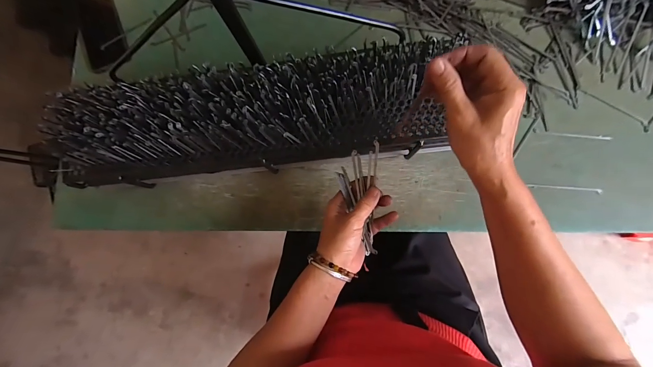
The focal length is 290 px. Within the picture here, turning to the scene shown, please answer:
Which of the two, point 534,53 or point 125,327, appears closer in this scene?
point 534,53

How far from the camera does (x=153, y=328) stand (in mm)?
1118

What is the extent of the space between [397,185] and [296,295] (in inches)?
9.15

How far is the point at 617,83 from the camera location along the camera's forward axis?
458 millimetres

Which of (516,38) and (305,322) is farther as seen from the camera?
(516,38)

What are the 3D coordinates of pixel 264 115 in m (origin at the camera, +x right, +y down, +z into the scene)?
(-0.078, -0.086, 0.369)

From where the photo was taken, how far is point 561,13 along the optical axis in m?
0.476

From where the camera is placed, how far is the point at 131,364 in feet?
3.636

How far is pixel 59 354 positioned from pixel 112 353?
0.283m

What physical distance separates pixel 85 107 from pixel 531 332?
606 mm

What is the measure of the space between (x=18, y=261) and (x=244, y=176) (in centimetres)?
135.1

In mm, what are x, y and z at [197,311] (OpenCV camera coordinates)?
(-469, 468, 1059)

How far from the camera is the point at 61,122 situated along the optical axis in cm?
39.5

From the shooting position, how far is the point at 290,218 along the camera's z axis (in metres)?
0.475

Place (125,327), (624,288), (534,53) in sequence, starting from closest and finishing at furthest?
(534,53), (624,288), (125,327)

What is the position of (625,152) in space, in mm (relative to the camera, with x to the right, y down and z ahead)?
(448, -46, 437)

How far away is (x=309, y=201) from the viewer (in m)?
0.474

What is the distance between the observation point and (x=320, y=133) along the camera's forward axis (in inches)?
15.96

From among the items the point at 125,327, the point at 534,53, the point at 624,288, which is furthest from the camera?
the point at 125,327

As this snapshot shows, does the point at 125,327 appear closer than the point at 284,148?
No

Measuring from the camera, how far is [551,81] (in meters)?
0.466

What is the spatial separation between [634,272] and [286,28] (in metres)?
1.311

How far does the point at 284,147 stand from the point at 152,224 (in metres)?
0.293
